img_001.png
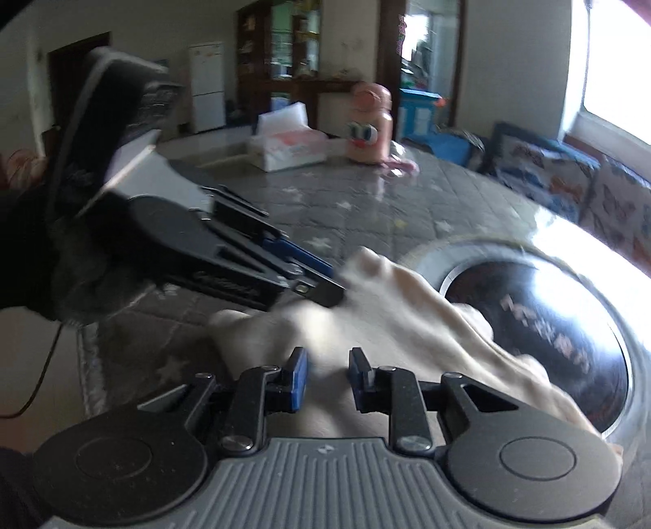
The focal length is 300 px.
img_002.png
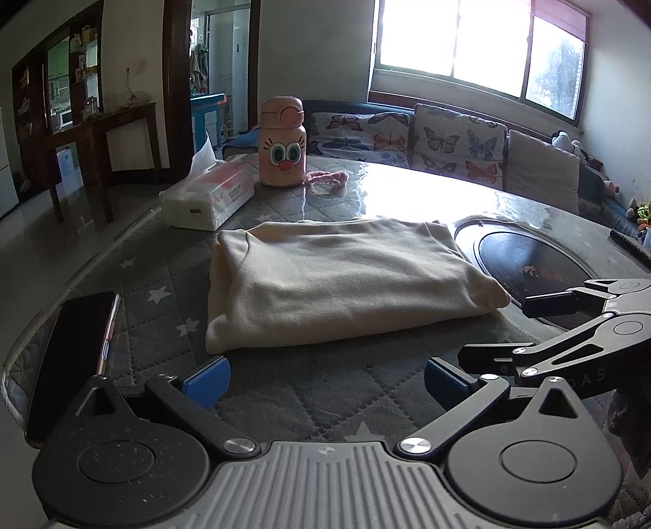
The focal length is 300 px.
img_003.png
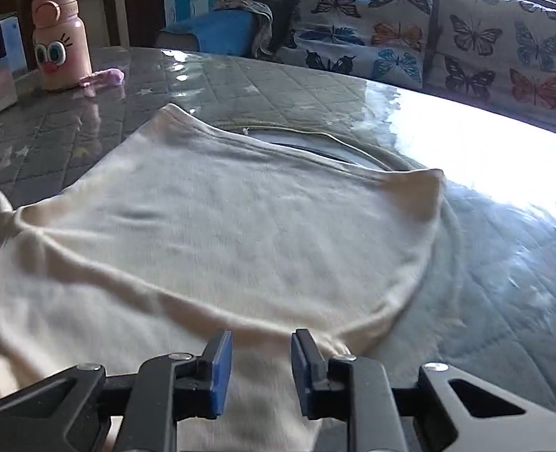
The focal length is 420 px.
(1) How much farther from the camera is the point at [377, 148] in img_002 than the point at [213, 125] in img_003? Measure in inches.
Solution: 47.0 in
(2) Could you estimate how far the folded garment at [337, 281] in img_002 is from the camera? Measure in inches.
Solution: Approx. 10.1 in
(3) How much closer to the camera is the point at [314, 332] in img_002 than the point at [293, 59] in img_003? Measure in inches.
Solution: 53.1 in
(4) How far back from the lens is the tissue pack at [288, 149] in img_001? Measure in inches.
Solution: Approx. 18.6 in
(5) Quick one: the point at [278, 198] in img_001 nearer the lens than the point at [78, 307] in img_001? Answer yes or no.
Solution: No
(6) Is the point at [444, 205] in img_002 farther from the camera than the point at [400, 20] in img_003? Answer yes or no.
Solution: No
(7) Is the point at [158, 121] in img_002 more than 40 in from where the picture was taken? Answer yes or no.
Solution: Yes
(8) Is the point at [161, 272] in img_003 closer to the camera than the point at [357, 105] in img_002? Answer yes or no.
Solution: Yes
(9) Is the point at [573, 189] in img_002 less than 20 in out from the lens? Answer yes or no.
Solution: No
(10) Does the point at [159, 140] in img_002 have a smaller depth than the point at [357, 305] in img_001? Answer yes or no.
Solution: No
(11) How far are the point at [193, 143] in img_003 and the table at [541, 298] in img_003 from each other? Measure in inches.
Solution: Approx. 12.8 in
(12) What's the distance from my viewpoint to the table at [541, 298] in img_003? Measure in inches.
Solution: Approx. 9.5 in
